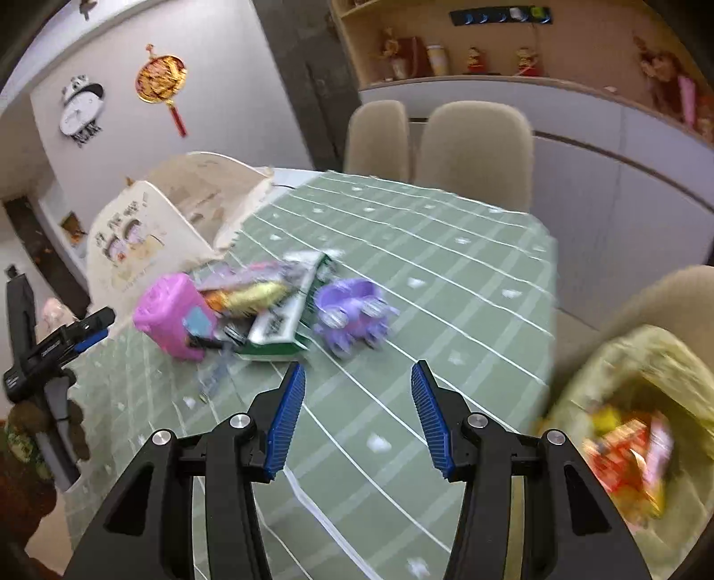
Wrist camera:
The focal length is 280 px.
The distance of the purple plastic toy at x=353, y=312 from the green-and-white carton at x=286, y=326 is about 7.6 centimeters.
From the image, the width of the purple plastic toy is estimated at 7.0 centimeters.
